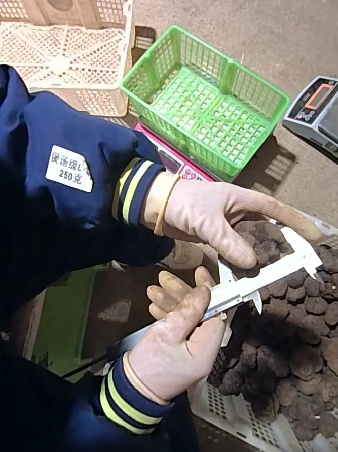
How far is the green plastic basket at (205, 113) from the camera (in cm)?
71.8
